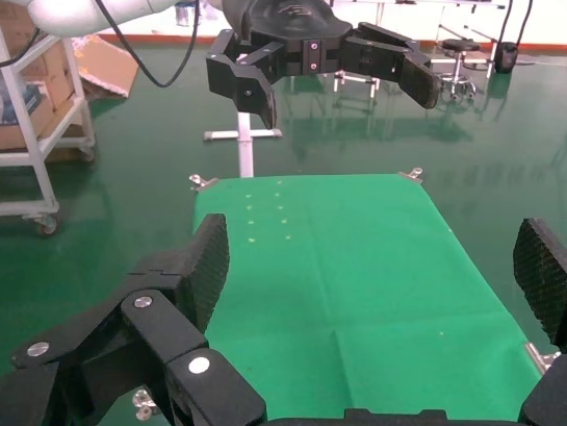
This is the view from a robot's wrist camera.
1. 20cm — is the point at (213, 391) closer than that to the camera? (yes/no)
yes
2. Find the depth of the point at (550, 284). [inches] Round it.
5
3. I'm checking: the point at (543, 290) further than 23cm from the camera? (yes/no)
no
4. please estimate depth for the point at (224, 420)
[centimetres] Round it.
7
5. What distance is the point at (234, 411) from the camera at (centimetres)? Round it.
8
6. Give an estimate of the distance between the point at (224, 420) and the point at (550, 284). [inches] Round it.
4
